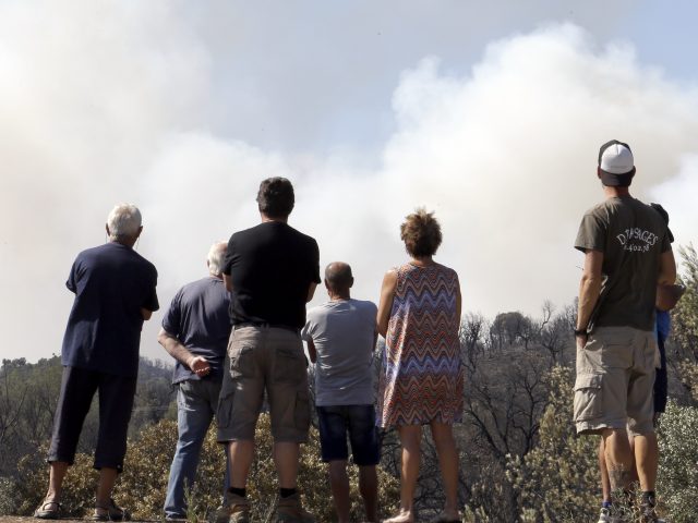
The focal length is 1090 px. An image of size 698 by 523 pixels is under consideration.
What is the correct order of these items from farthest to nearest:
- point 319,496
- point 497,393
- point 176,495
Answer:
point 497,393 → point 319,496 → point 176,495

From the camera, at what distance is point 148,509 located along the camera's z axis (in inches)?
971

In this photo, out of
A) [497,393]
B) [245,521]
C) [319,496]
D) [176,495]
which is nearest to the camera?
[245,521]

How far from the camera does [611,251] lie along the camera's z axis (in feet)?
20.0

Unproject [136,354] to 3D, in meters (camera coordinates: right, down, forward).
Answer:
(-1.42, 0.62, 7.25)

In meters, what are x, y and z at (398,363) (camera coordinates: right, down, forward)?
(0.30, 0.62, 6.59)

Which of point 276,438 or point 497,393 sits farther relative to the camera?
point 497,393

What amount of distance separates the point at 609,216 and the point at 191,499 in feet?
9.14

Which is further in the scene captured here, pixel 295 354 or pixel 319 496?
pixel 319 496

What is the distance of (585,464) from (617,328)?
2565 centimetres

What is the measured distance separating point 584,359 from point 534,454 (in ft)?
86.9

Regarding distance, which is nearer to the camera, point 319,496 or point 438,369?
point 438,369

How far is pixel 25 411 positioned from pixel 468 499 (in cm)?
3308

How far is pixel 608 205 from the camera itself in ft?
20.1

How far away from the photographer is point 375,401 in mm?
7582

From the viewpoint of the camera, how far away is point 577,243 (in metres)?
6.11

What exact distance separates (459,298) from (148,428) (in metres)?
24.0

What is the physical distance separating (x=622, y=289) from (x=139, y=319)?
127 inches

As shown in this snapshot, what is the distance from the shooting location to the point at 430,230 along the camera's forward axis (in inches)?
265

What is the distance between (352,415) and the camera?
7.32m

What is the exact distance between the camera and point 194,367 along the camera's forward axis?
7191 mm

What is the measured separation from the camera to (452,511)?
21.3 feet

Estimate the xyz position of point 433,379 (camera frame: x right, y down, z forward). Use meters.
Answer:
(0.51, 0.71, 6.55)
